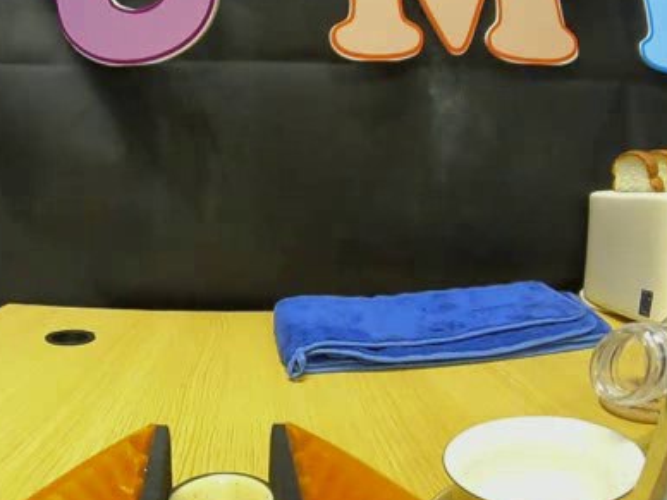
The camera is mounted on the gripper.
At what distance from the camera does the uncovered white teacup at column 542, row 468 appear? about 201 millimeters
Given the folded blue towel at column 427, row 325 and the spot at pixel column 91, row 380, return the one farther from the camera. the folded blue towel at column 427, row 325
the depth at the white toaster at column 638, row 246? about 539 millimeters
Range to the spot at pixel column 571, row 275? about 699 millimeters
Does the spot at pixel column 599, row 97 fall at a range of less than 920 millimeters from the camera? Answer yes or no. yes
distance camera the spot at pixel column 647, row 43 about 640 millimeters
